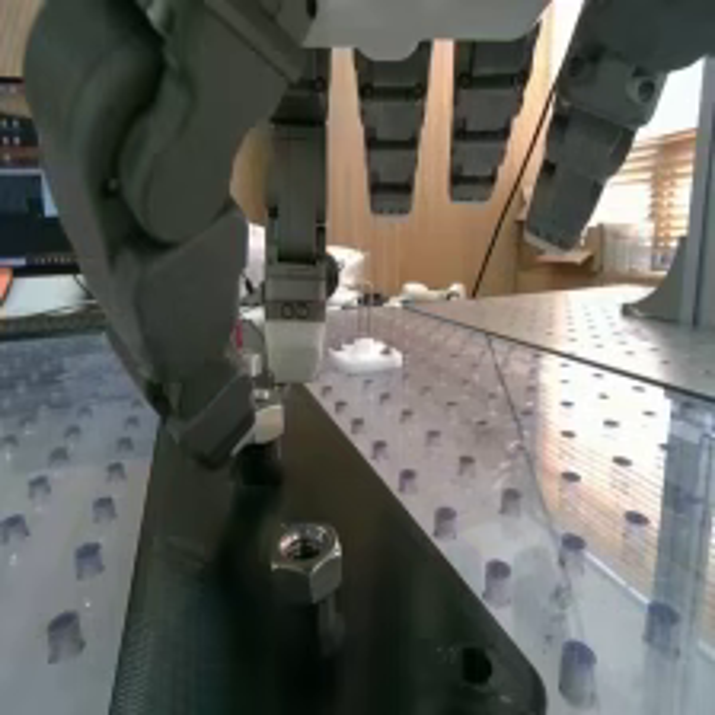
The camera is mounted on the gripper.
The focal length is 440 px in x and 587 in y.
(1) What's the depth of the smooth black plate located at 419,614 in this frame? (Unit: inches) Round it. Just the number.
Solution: 3
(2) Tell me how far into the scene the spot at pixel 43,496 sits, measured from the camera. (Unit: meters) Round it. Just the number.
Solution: 0.15
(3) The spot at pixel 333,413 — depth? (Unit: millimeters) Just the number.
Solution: 212
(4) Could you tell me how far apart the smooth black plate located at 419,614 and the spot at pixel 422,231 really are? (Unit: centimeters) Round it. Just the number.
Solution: 298
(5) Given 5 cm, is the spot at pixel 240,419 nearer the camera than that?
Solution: Nope.
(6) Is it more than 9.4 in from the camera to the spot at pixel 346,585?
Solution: Nope.
